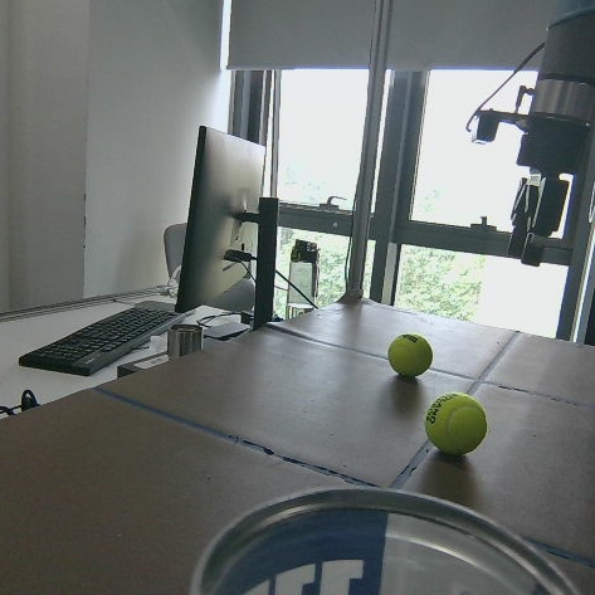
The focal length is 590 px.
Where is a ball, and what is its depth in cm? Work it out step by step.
Position in the image: (455, 422)
Opposite edges: (434, 401), (477, 444)
Size in pixels = √((477 - 434)² + (444 - 401)²) = 61 px
Actual size ≈ 6.3 cm
Depth = focal length × actual size / size in pixels = 590 × 6.3 / 61 = 60.9 cm
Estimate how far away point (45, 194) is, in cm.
229.5
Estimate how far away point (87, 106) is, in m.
2.169
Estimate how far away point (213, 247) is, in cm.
109.6
